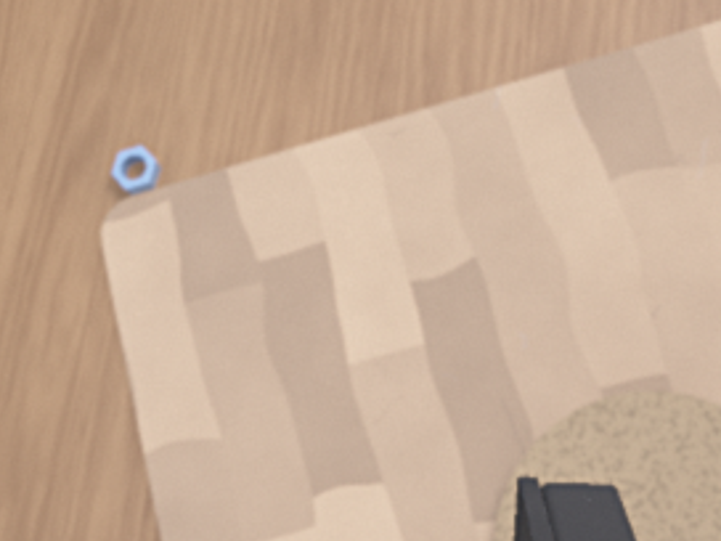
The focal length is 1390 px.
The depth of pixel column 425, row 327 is 0.42 meters.
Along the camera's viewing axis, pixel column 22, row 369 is 0.43 meters out.
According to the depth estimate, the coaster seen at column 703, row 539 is 0.39 meters from the camera.
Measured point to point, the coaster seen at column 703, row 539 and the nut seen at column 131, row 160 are 0.21 meters apart.
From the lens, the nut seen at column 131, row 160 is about 0.44 meters away.
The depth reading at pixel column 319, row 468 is 0.41 meters.
